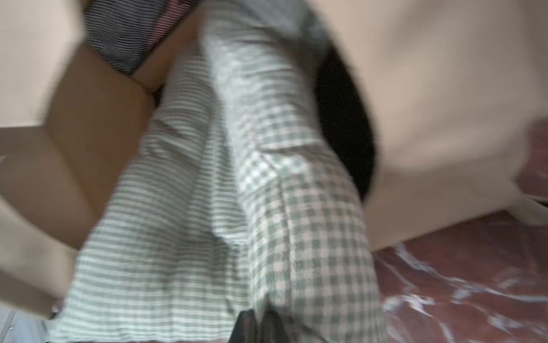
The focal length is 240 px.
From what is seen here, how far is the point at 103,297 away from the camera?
0.170 m

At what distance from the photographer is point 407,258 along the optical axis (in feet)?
0.673

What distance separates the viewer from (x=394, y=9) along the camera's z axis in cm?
8.4

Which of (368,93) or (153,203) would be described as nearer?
(368,93)

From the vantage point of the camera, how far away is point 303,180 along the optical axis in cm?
11.8

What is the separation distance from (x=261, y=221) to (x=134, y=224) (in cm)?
13.7

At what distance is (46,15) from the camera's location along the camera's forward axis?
7.2 cm

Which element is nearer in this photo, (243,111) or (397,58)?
(397,58)

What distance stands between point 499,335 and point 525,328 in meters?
0.015

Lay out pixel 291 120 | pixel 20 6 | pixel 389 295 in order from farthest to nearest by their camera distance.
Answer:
pixel 389 295 → pixel 291 120 → pixel 20 6

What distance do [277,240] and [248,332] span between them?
38 millimetres

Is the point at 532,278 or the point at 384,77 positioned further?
the point at 532,278

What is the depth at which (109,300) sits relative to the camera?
17.0cm

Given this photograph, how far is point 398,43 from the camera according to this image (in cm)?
9.0

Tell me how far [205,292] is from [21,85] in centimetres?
15.9

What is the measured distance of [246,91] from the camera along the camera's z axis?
0.459 feet

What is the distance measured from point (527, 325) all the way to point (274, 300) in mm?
192

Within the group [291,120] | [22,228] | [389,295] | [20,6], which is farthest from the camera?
[389,295]

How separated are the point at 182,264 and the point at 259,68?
5.97 inches

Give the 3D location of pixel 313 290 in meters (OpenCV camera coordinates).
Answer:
(0.016, 0.045, 0.095)

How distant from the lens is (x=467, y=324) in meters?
0.179

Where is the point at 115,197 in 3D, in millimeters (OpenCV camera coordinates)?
(-143, 22, 201)

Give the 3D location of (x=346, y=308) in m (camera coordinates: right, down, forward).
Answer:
(0.029, 0.052, 0.096)
